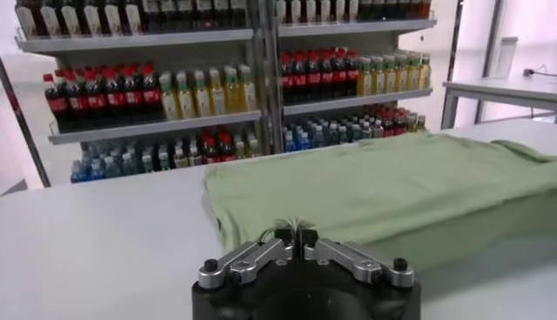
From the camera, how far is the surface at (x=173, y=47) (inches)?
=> I'd estimate 57 inches.
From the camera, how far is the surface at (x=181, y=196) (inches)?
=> I'd estimate 18 inches.
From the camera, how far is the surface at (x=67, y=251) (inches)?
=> I'd estimate 13 inches.
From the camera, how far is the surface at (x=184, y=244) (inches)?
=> I'd estimate 13 inches.
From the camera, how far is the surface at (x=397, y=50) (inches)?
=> I'd estimate 68 inches.
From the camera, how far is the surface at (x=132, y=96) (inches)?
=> I'd estimate 48 inches.
